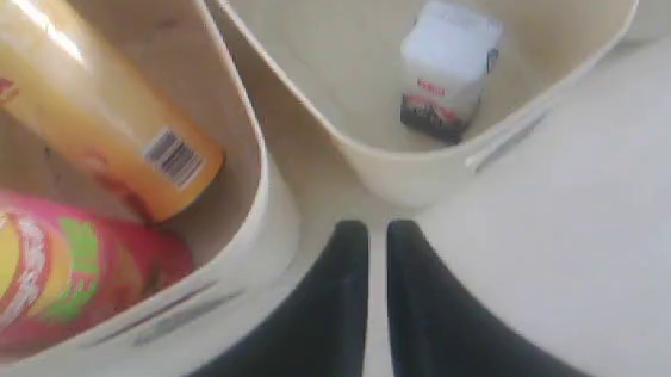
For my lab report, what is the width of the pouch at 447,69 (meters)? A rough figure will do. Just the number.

0.05

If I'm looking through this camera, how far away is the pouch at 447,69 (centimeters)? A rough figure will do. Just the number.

33

